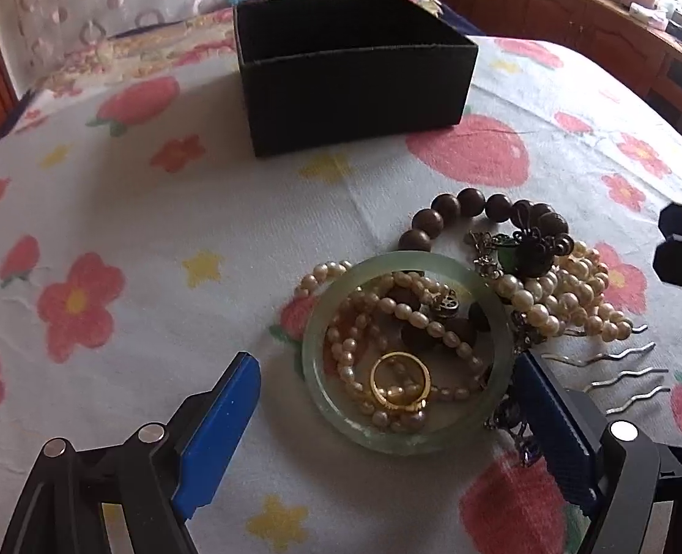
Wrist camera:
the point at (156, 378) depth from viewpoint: 12.8 cm
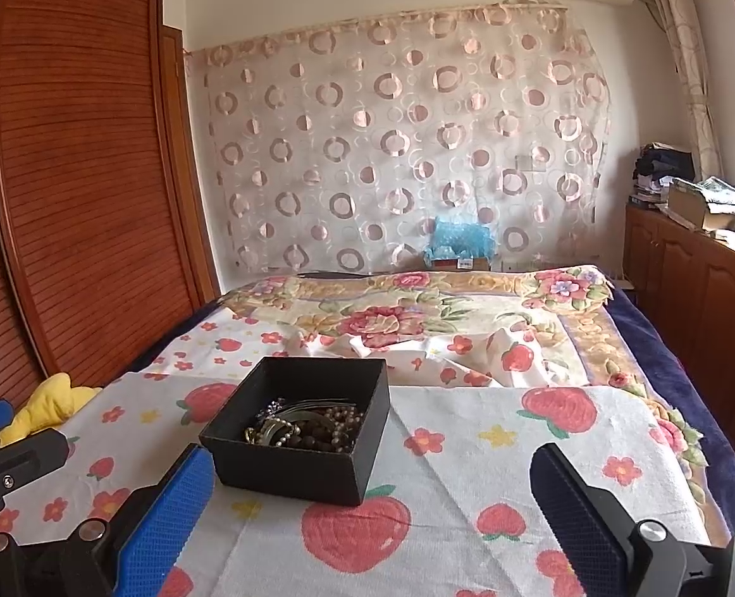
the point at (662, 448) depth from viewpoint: 25.6 cm
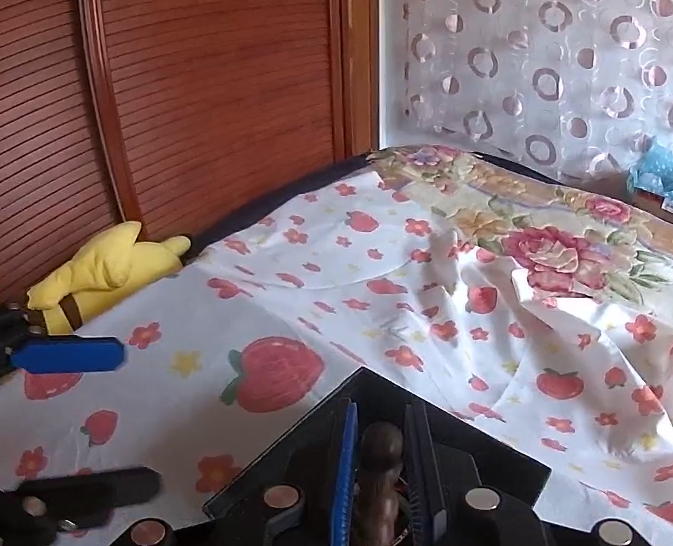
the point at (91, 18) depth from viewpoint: 61.6 cm
